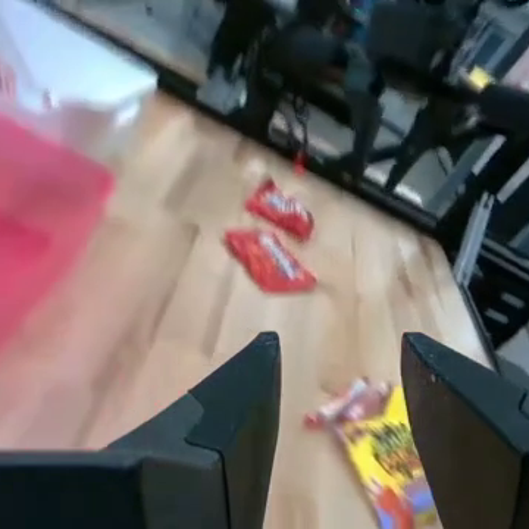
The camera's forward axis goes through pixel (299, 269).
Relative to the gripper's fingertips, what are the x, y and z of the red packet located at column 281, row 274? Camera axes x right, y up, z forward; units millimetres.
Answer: [-28, 14, 354]
